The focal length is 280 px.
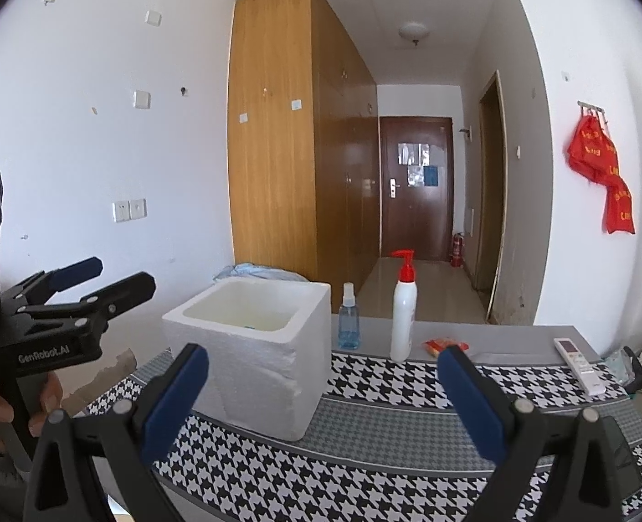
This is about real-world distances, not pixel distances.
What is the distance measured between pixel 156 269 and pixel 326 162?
113.9 centimetres

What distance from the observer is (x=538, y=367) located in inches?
14.89

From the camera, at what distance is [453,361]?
0.298ft

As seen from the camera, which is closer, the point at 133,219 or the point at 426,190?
the point at 133,219

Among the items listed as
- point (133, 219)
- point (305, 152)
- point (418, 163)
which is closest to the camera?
point (133, 219)

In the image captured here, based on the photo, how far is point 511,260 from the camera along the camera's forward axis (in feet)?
5.245

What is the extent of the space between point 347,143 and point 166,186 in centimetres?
141.0

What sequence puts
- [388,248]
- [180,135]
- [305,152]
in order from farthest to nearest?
[388,248], [305,152], [180,135]

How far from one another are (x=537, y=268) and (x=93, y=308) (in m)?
1.668

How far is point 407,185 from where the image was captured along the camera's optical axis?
3.648 metres

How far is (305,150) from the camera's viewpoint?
4.780 feet

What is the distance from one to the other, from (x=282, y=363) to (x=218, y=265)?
151.0 cm

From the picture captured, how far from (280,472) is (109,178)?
1.205 metres

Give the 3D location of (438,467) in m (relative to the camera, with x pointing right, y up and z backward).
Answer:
(0.139, -0.244, -0.241)

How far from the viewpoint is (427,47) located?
2.098 m

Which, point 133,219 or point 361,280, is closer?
point 133,219

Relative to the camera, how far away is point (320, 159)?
1.543 metres

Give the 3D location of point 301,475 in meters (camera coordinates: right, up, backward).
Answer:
(-0.023, -0.246, -0.252)

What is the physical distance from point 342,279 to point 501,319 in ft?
4.182

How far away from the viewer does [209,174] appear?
1.491 m

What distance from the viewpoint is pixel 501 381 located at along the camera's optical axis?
0.369 metres

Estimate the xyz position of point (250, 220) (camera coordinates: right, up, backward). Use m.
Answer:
(-0.438, 0.250, -1.690)
